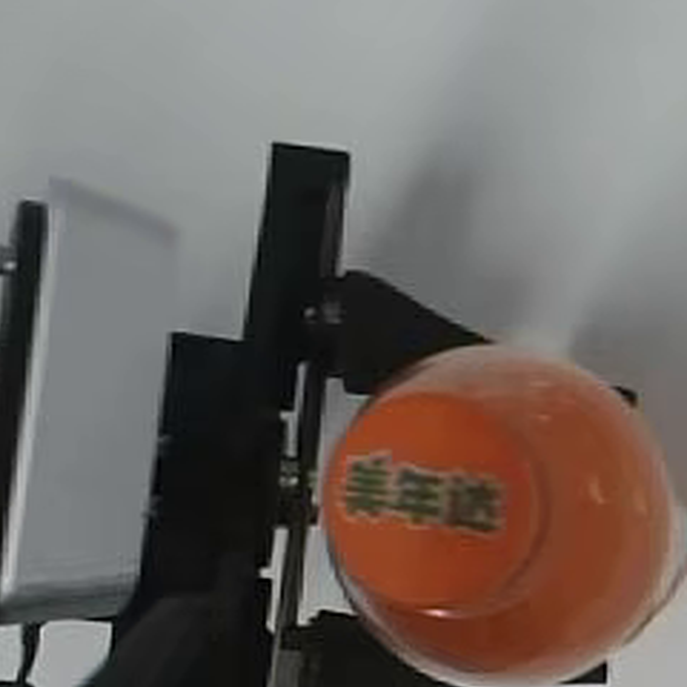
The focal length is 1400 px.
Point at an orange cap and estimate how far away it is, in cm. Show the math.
Pixel: (436, 490)
Edges: (327, 485), (542, 520)
Span in pixels = sqrt((542 - 327)**2 + (520 - 485)**2) = 218 px
Real span ~ 3.0 cm
Depth = focal length * real span / span in pixels = 1400 * 3.0 / 218 = 19.3 cm
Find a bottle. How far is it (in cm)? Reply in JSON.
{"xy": [505, 525], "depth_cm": 19.0}
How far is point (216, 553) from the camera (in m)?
0.299
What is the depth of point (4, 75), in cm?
48.2
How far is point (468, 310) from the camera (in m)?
0.441
